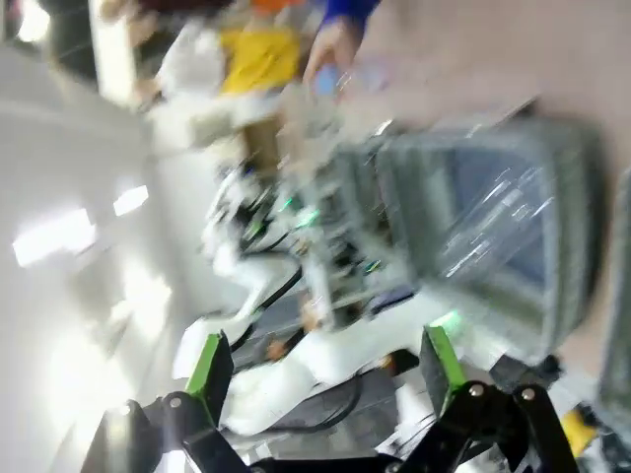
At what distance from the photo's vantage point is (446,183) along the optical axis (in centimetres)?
49.8

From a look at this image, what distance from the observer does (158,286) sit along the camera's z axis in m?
3.729

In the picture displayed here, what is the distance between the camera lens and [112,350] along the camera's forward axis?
7.876ft

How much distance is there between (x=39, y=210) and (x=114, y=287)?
1041mm

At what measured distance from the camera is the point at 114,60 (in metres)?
4.129

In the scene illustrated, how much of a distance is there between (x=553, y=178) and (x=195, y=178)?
16.667 ft

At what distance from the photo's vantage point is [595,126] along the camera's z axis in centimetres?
24.1

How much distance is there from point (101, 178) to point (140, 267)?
100.4 centimetres

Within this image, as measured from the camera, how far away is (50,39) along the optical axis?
3.144m

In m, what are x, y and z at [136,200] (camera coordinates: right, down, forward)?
(-2.082, -0.496, 3.776)

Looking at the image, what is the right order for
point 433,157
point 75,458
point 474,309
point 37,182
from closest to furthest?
point 474,309, point 433,157, point 75,458, point 37,182

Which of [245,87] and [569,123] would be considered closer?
[569,123]

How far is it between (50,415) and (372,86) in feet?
7.300

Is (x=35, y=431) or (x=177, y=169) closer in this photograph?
(x=35, y=431)

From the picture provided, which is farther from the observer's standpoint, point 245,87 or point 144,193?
point 144,193

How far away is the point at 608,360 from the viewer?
0.202 metres

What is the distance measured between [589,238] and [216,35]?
228.8 cm

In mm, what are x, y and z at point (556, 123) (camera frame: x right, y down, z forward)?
(212, -105, 253)

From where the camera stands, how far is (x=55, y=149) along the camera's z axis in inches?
89.04

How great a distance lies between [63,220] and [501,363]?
2813 mm

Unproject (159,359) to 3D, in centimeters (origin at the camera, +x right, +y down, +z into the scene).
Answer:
(-152.8, 112.8, 313.3)

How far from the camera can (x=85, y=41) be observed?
380.7cm

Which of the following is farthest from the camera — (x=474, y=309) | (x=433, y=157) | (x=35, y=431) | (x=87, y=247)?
(x=87, y=247)
